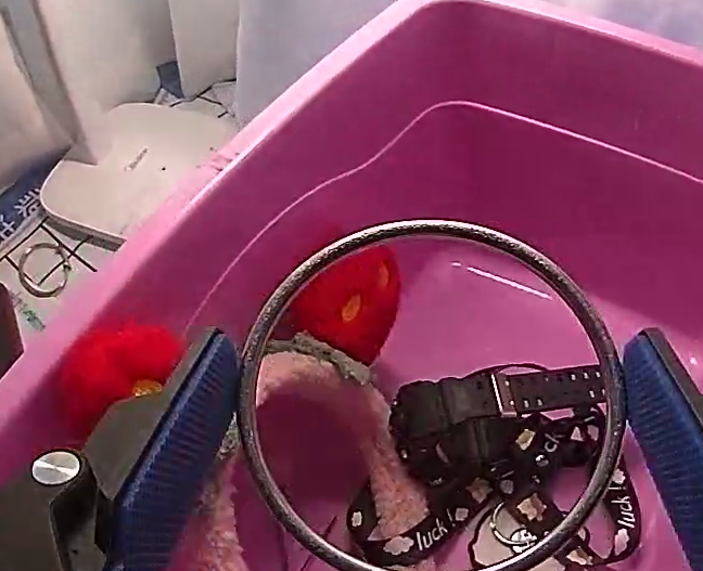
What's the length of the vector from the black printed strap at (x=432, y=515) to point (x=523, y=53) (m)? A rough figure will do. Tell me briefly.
As the crow flies, the black printed strap at (x=432, y=515) to point (x=523, y=53) is 0.24 meters.

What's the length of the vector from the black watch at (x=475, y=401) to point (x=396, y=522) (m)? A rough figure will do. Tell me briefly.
As the crow flies, the black watch at (x=475, y=401) to point (x=396, y=522) is 0.07 meters.

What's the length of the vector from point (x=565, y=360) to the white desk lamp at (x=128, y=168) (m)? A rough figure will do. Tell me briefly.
As the crow flies, point (x=565, y=360) to the white desk lamp at (x=128, y=168) is 0.35 meters.

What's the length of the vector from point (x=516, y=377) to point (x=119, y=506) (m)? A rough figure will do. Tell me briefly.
As the crow flies, point (x=516, y=377) to point (x=119, y=506) is 0.26 meters.

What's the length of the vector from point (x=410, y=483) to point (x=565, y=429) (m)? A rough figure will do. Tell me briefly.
As the crow flies, point (x=410, y=483) to point (x=565, y=429) is 0.09 meters.

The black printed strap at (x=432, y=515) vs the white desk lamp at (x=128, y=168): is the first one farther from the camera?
No.

